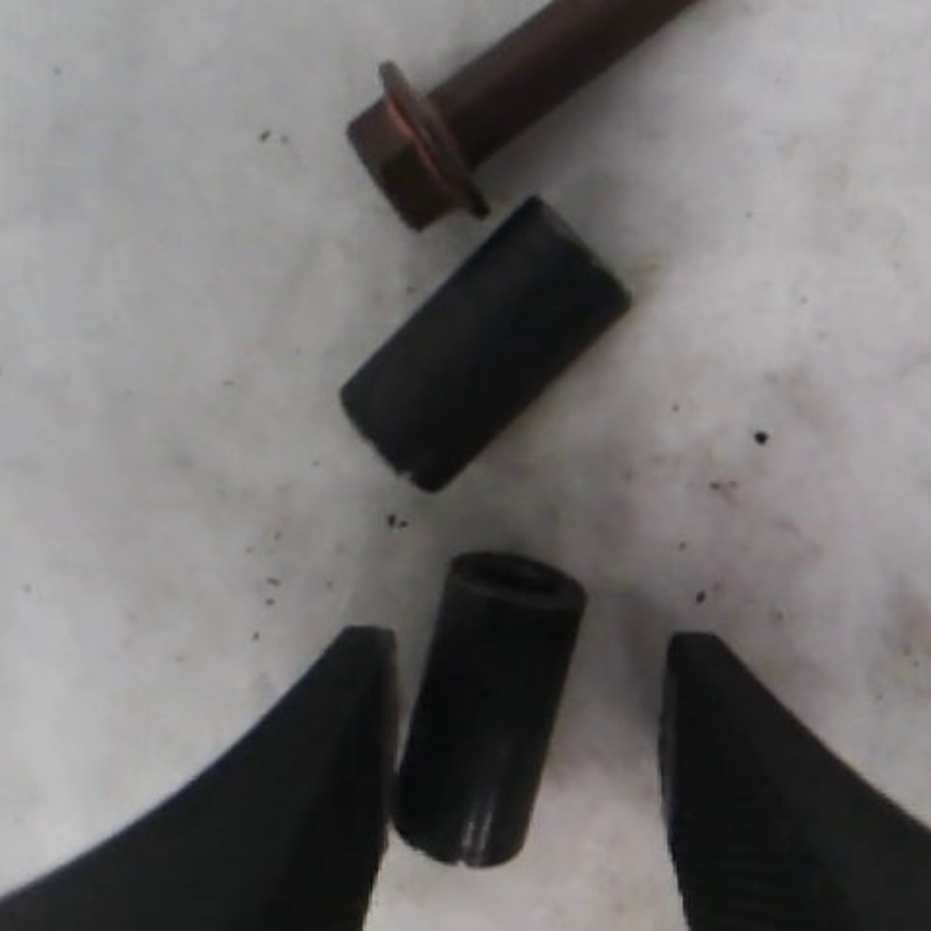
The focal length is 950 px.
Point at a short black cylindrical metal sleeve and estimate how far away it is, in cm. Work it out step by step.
Pixel: (513, 611)
Edge pixels: (448, 861), (524, 558)
Apparent span = √((524 - 448)² + (861 - 558)²) = 312 px
True span ≈ 3.8 cm
Distance = focal length · true span / apparent span = 950 · 3.8 / 312 = 11.6 cm
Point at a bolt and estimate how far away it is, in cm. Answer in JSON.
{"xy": [421, 144], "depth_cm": 10.7}
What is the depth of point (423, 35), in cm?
11.9
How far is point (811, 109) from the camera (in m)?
0.116
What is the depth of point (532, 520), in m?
0.127
